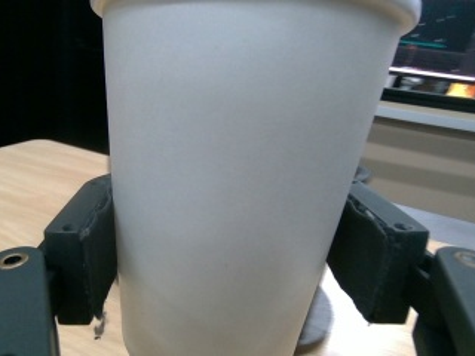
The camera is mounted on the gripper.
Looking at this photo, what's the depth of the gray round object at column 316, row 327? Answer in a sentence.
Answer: It's 9.2 inches away.
